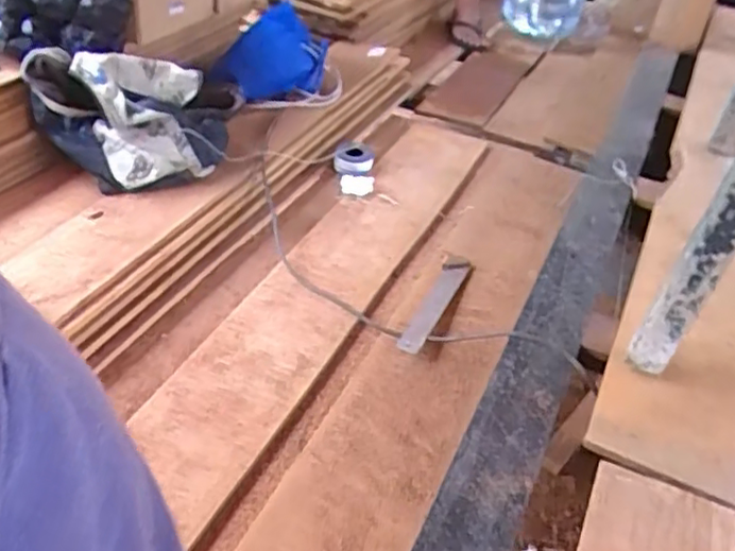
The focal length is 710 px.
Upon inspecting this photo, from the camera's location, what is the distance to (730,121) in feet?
6.279

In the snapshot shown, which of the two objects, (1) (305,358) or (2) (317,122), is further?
(2) (317,122)

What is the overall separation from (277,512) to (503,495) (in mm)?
286

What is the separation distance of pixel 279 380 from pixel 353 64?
1757 millimetres

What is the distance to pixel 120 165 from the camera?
136.7 centimetres

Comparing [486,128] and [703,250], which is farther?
[486,128]

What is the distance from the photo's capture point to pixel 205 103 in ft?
4.909

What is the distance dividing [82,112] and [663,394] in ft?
3.742

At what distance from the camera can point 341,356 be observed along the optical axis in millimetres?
1147

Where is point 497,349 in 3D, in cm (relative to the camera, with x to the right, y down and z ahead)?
(20.9, 12.0, 113.9)

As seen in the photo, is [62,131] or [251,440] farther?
[62,131]

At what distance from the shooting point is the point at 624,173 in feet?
6.062

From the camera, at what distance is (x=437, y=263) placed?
1.386m

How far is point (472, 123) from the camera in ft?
7.565

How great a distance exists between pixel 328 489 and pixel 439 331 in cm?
36.8

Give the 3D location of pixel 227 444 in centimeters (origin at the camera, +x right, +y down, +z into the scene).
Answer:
(-19.2, 23.3, 95.6)

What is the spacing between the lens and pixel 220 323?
3.853 feet

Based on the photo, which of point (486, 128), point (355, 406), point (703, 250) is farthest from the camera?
point (486, 128)

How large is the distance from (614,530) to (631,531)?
1.8 centimetres

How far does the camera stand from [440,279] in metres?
1.344

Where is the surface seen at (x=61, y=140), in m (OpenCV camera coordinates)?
(-0.609, -0.268, 1.399)

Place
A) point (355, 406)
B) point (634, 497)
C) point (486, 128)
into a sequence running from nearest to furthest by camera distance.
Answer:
1. point (634, 497)
2. point (355, 406)
3. point (486, 128)

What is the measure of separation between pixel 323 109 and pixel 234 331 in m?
0.847
